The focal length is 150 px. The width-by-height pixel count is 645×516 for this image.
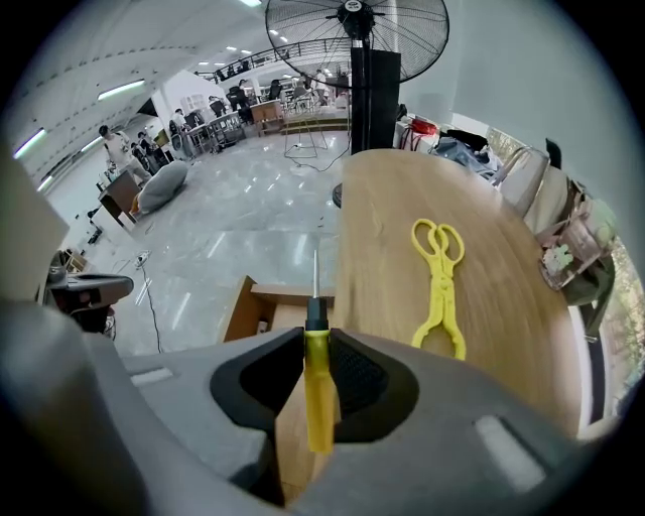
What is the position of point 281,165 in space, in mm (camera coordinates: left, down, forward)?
(410, -1028, 1611)

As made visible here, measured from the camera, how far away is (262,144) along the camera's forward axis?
254.4cm

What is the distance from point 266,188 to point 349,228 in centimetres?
129.2

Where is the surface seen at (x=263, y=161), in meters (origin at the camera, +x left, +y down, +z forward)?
(0.719, -1.245, 1.815)

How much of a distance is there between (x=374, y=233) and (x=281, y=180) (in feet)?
4.502

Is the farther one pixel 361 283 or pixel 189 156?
pixel 189 156

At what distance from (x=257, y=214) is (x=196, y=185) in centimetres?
161.9

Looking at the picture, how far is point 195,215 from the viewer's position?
1.224 meters

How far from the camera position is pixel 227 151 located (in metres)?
2.802

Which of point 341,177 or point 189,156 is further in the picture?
point 189,156

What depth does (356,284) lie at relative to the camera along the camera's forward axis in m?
0.170

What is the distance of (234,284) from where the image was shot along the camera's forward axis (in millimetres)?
719

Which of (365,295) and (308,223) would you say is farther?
(308,223)

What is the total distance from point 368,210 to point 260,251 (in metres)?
0.715

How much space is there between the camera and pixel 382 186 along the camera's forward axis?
0.952 feet

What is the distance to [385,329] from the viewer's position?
5.37 inches

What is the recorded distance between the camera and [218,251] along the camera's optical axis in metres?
0.878
